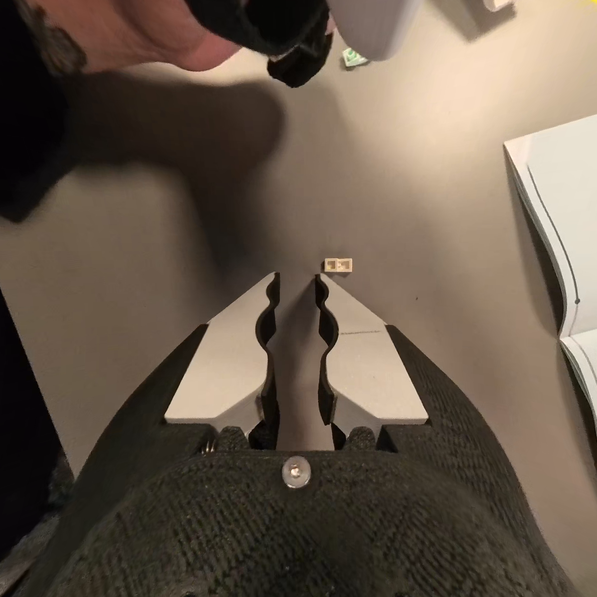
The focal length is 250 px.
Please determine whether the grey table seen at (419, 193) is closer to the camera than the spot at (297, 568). No.
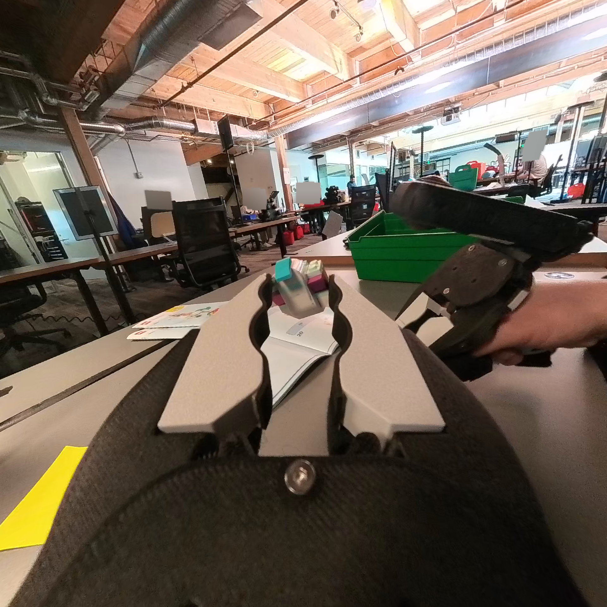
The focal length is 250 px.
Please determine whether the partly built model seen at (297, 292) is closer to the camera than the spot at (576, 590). No.
